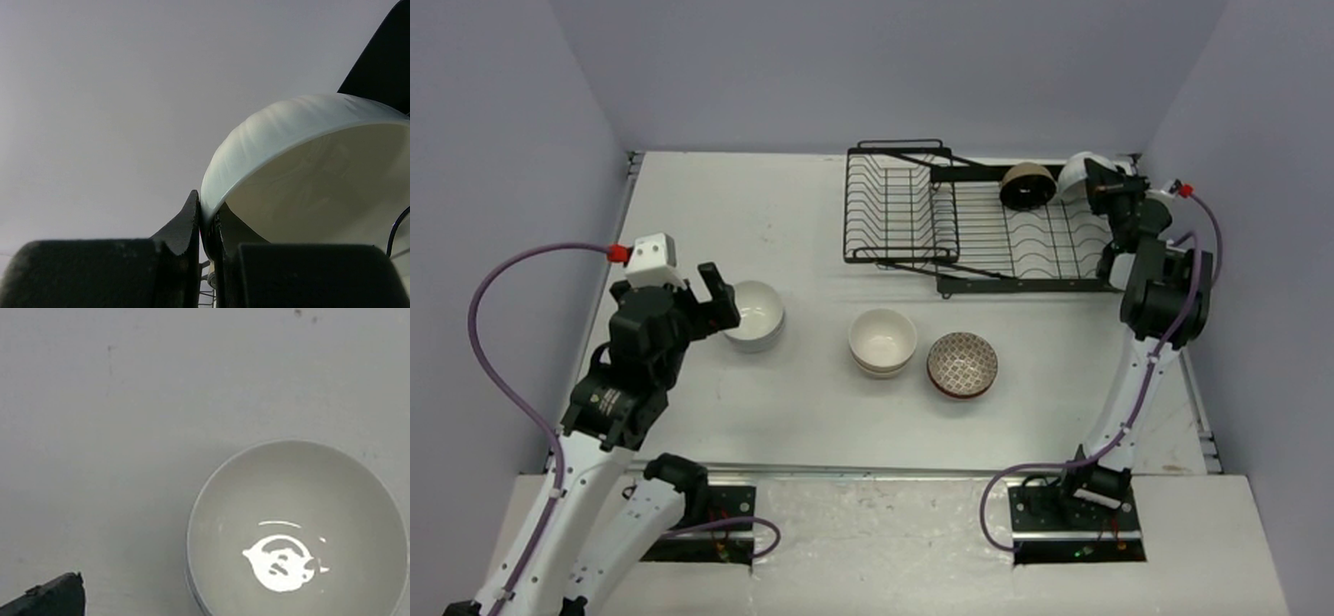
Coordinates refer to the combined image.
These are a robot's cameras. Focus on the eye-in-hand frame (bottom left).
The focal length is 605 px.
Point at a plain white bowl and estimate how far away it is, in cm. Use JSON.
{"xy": [299, 550], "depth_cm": 36.6}
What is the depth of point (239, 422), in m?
0.423
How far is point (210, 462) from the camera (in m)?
0.409
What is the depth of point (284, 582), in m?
0.355
